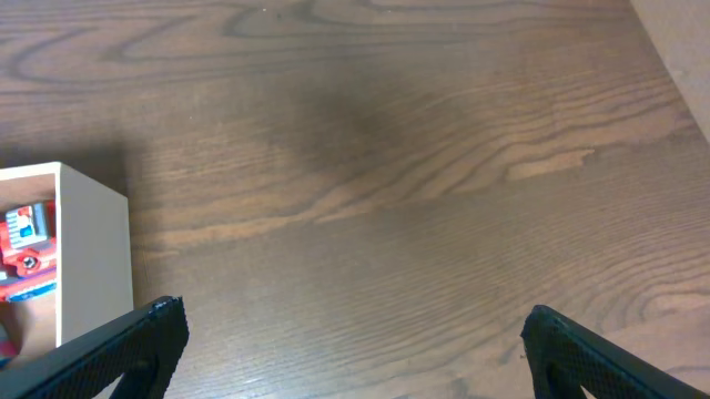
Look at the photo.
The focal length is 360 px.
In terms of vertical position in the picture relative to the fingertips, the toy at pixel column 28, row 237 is further up.
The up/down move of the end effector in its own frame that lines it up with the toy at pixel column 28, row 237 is 2.7in down.
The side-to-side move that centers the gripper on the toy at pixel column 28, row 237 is 9.7in left.
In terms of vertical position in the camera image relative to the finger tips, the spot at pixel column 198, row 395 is further down.
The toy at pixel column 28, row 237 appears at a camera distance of 10.6in.
